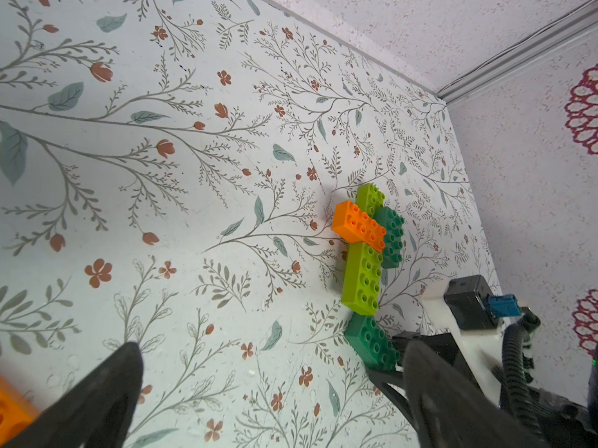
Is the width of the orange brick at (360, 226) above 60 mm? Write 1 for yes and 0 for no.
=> 0
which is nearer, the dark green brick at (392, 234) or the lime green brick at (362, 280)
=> the lime green brick
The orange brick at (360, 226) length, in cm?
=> It measures roughly 7.1 cm.
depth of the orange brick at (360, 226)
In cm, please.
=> It's roughly 30.3 cm from the lens.
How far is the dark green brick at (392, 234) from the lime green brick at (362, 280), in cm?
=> 8.0 cm
